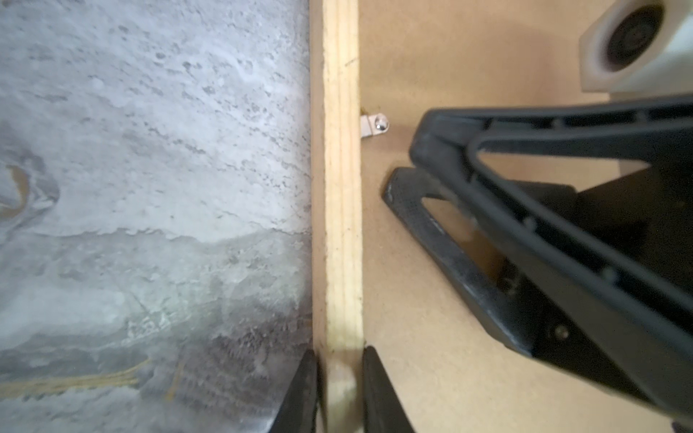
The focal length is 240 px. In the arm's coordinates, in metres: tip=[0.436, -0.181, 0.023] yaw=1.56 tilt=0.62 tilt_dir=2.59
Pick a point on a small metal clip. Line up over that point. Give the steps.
Small metal clip: pixel (374, 125)
Spot straight below the gripper: (336, 363)
Error right in the image: about 0.016 m
Error up in the image: about 0.089 m
Image right, in the arm's axes = (cos(yaw), sin(yaw)) = (cos(1.56), sin(1.56)) = (0.011, 1.000)
Image up, in the arm's axes = (-sin(yaw), cos(yaw)) = (-1.000, 0.011)
Move = error right * image right + error up * image up = 0.016 * (0.011, 1.000) + 0.089 * (-1.000, 0.011) = (-0.089, 0.017) m
Goal = tip + move = (0.436, -0.181) + (-0.089, 0.017) = (0.347, -0.164) m
Distance to move = sqrt((-0.089)^2 + 0.017^2) = 0.091 m
Lined up before the move (within 0.02 m)? 0.091 >= 0.02, so no
